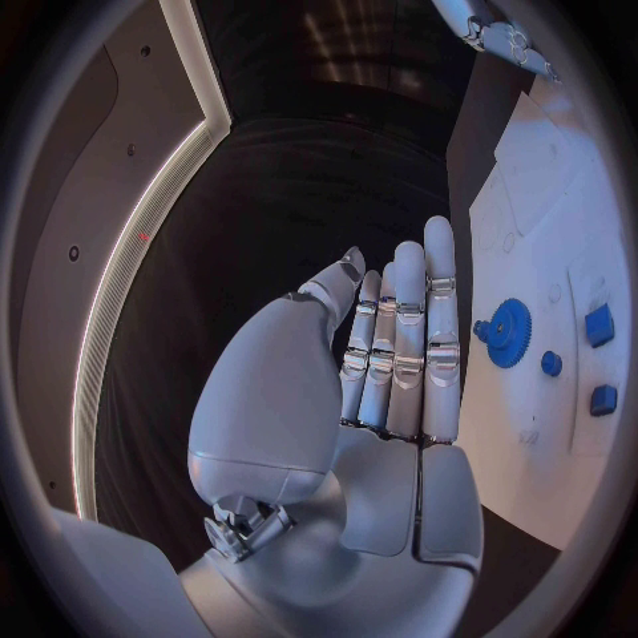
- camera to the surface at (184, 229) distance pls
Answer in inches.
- 31.9 inches
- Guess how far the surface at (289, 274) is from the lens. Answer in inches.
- 25.8 inches
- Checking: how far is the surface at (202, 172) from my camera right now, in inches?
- 37.3 inches
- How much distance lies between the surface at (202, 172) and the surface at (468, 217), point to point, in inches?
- 58.3 inches
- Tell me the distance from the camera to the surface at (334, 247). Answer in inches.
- 26.0 inches
